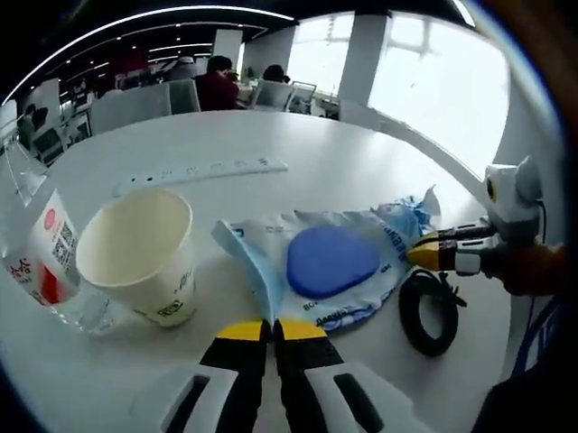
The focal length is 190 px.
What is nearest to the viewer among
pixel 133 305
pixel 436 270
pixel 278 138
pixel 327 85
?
pixel 133 305

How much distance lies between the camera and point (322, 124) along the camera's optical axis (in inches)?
24.08

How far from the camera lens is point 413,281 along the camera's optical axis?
17.3cm

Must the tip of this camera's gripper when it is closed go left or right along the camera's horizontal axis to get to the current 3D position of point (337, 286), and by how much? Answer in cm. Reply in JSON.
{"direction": "right", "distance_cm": 5.0}

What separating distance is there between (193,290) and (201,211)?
0.392 feet

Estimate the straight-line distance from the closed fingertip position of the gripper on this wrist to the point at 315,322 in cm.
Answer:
3.2

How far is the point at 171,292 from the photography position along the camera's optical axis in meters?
0.095

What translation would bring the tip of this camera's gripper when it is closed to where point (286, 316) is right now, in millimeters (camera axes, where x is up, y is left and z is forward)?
(-11, -6, 0)

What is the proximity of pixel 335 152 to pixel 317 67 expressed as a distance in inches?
152.12

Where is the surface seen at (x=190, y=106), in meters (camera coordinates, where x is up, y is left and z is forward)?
(0.877, 0.658, 1.069)

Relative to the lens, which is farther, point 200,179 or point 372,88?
point 372,88

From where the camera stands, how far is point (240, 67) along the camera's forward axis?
250.1cm

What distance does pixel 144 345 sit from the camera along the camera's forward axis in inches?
4.17

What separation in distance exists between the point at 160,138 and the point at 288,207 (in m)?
0.433

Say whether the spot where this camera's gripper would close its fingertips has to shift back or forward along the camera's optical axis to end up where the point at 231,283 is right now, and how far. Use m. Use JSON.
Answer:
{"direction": "forward", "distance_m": 0.037}

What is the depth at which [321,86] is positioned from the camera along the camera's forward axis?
2.948m

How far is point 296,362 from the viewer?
2.50 inches

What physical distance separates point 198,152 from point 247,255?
30.2cm

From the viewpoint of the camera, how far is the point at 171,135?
16.53 inches

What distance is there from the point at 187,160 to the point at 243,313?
30.0 centimetres

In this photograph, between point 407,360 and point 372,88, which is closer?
point 407,360

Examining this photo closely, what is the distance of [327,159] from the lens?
37.7cm

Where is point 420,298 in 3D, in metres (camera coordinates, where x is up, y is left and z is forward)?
(-0.079, -0.157, 0.163)

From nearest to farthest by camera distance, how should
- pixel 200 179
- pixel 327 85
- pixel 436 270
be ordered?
pixel 436 270 < pixel 200 179 < pixel 327 85

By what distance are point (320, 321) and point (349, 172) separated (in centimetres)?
30.3

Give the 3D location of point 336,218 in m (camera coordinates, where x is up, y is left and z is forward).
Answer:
(0.010, -0.059, 0.198)

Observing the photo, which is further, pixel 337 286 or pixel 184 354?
pixel 337 286
